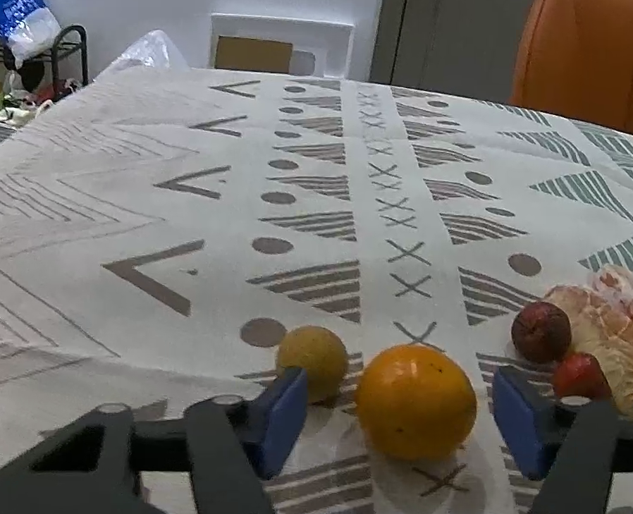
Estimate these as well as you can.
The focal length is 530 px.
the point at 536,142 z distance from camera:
39.0 cm.
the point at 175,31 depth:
160.4 cm.
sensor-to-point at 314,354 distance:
17.7 cm.
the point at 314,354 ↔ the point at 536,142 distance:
30.5 cm.
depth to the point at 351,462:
16.5 cm.
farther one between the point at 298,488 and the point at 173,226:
The point at 173,226.
